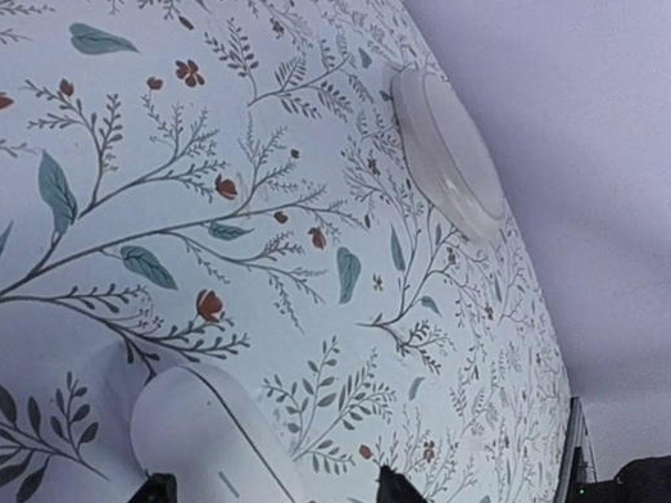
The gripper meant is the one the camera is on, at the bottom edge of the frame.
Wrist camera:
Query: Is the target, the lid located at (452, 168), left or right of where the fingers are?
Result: right
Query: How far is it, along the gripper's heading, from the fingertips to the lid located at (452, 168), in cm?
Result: about 26.9 cm
